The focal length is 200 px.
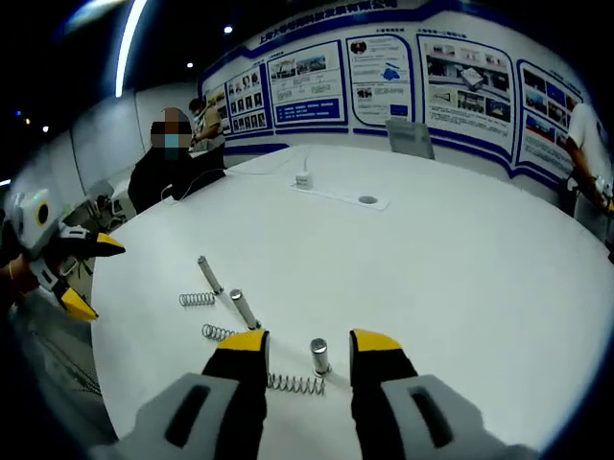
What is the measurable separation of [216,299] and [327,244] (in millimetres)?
182

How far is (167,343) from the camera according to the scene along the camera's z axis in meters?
0.173

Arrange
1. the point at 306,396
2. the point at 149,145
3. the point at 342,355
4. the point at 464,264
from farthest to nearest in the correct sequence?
the point at 149,145 > the point at 464,264 > the point at 342,355 > the point at 306,396

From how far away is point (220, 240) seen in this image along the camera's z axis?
35.2 centimetres

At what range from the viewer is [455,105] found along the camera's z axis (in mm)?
1190

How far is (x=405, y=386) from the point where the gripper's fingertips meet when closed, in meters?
0.077

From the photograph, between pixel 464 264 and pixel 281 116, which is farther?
pixel 281 116

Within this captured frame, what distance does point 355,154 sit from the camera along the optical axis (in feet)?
2.700

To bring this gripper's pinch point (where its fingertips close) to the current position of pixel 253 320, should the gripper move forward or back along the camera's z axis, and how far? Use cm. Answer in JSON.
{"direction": "forward", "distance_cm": 6.4}

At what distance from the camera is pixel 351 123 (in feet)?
6.564

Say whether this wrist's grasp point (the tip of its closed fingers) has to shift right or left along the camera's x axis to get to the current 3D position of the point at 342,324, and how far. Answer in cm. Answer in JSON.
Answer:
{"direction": "right", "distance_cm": 2.9}

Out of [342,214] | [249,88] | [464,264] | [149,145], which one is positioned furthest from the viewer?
[149,145]

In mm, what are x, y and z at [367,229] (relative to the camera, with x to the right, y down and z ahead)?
(98, -13, 336)

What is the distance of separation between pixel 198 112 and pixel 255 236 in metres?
2.476

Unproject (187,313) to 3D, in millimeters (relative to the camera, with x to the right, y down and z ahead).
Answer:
(-160, 100, 213)

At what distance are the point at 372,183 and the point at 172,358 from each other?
564 mm

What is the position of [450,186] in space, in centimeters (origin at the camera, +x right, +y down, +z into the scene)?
(42.4, -15.4, 49.2)

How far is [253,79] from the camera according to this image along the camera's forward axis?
2.331 m

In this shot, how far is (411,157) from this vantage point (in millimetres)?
780

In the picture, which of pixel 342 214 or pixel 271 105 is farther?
pixel 271 105

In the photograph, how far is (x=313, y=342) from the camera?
12.6 cm

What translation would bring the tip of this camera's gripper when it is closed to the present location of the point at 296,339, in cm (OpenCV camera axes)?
(-1.8, 4.2, 6.0)

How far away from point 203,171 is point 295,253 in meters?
0.587

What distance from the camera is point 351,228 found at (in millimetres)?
343

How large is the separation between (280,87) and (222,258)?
2.850 metres

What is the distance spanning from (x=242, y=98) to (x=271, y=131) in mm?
908

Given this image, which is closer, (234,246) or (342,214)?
(234,246)
